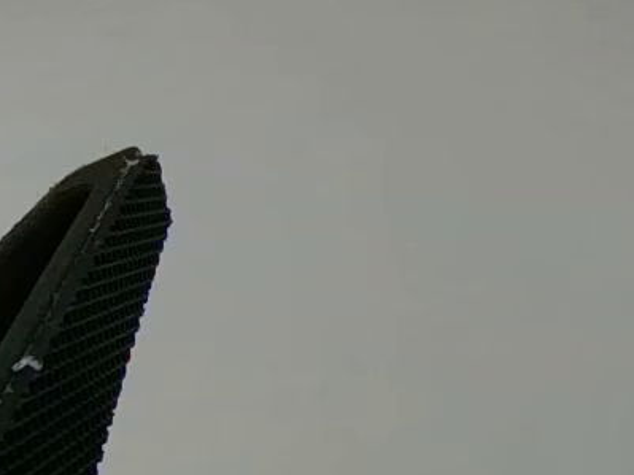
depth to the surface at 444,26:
0.437 meters.
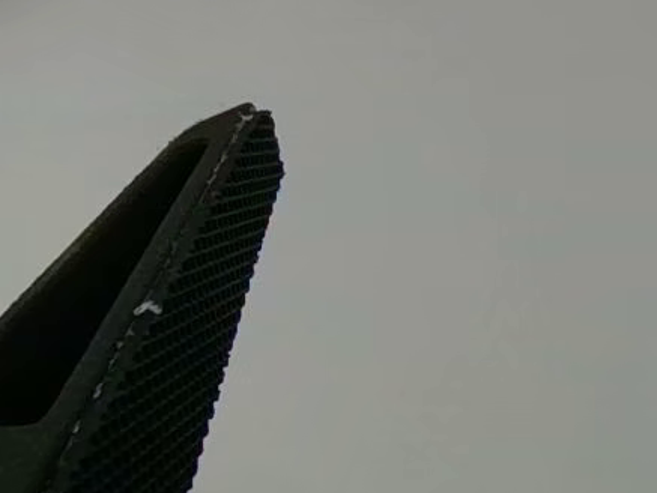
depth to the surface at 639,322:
0.274 meters.
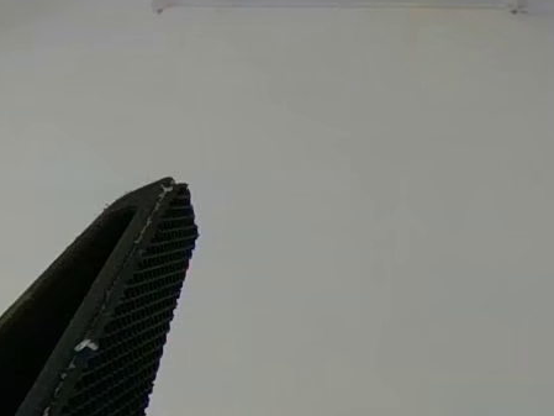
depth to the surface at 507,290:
0.300 meters.
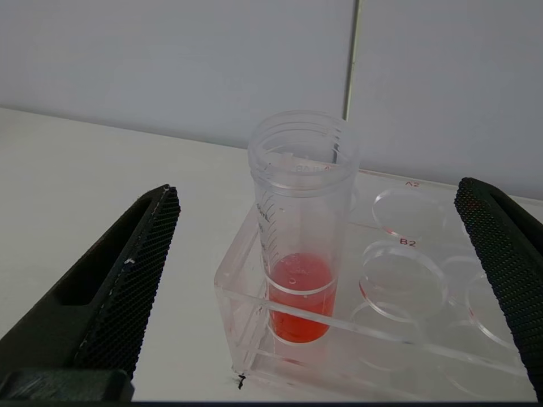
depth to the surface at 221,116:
0.308 meters.
